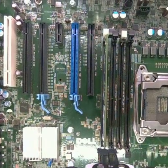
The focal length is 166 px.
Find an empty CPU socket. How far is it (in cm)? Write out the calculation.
Position in the image: (164, 102)
Edge pixels: (164, 136), (164, 72)
Apparent size = 136 - 72 = 64 px
True size ≈ 8.3 cm
Depth = focal length * true size / apparent size = 166 * 8.3 / 64 = 21.5 cm
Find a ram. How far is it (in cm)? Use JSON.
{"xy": [105, 84], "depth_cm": 21.5}
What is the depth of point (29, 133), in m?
0.208
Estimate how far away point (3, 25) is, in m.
0.199
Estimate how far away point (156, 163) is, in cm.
22.1
